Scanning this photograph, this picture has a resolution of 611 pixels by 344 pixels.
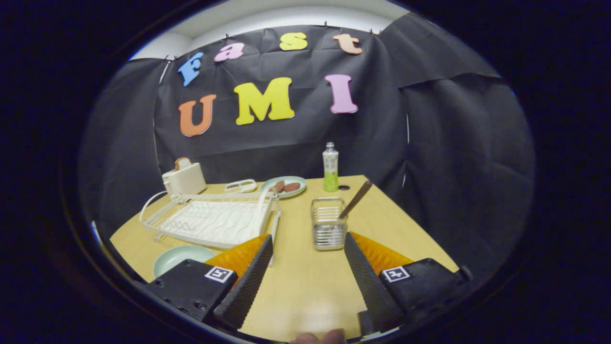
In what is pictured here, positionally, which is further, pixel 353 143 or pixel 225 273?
pixel 353 143

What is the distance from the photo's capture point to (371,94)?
0.783 m

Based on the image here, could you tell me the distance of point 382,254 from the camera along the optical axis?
0.301 feet

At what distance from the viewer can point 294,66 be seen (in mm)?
716

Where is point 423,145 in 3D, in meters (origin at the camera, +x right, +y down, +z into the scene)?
(0.655, -0.202, 0.695)

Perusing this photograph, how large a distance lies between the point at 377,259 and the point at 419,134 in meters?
0.927

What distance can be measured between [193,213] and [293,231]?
400 mm

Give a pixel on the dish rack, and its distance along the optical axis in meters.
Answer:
(210, 220), 0.408 meters

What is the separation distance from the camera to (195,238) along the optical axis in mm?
266

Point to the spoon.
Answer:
(355,199)

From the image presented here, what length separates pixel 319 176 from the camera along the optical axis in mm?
915

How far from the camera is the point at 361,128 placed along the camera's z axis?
852 mm

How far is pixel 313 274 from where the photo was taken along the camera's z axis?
22.7 cm

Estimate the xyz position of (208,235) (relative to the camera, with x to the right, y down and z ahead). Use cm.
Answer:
(-28.6, 19.3, 33.0)

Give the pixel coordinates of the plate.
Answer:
(179, 258)

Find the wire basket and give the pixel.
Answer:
(329, 229)

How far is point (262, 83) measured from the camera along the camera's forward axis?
28.80 inches

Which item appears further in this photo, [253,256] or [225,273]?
[253,256]

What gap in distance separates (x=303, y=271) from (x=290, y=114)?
835 mm

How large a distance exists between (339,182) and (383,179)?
1.398 feet
